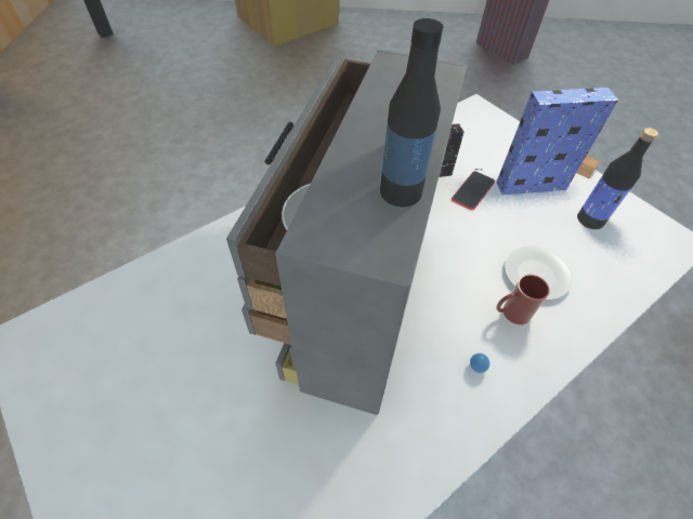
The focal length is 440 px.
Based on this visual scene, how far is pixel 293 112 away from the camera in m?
2.779

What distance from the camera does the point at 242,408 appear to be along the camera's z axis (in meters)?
0.926

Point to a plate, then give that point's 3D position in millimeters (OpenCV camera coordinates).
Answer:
(541,267), at (508, 21, 1155)

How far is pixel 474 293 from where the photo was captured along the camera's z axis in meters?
1.108

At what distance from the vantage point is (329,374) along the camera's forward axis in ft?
2.703

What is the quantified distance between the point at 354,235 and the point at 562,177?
960 millimetres

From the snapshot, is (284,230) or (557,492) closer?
(284,230)

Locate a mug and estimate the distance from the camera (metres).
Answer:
[520,303], 0.999 metres

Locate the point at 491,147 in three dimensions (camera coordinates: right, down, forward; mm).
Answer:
(470, -365, 1447)

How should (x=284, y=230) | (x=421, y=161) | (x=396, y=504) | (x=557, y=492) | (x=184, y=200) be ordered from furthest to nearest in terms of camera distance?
(x=184, y=200), (x=557, y=492), (x=396, y=504), (x=284, y=230), (x=421, y=161)

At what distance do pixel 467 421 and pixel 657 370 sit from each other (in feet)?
4.412

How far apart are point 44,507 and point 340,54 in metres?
1.009

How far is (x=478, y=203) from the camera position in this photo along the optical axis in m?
1.283

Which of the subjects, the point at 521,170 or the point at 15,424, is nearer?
the point at 15,424

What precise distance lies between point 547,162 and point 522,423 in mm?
709

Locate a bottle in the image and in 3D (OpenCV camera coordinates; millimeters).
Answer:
[413,119], at (75, -158, 500)

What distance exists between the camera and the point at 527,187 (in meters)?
1.303

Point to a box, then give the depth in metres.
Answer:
(553, 138), 1.164 metres

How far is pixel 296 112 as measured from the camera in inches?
109.43

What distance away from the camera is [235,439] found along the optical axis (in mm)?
889

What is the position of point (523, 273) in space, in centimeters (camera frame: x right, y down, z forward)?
(45.5, 3.5, 114.3)
